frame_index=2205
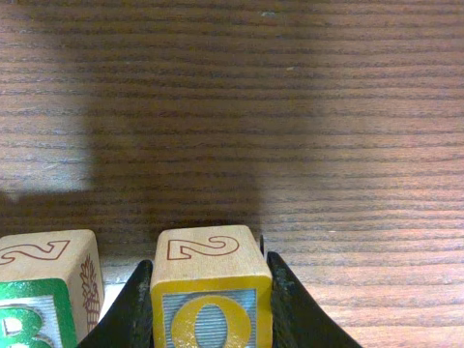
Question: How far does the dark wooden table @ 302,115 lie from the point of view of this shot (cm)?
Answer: Maybe 10.5 centimetres.

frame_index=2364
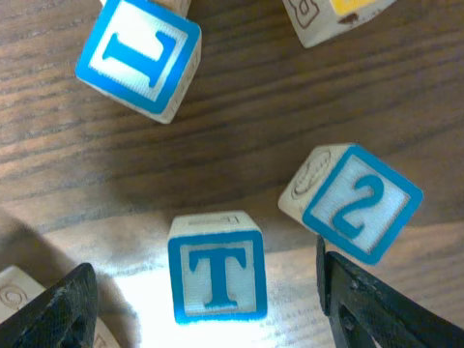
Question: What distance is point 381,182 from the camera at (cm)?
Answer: 10.4 centimetres or so.

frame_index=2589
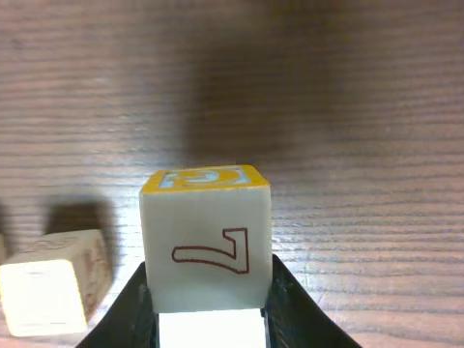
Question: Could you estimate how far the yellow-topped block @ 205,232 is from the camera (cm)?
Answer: Somewhere near 7.8 centimetres.

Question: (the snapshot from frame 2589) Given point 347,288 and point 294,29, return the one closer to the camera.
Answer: Point 294,29 is closest.

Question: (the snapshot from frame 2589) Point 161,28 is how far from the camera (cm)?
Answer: Roughly 12.1 centimetres.

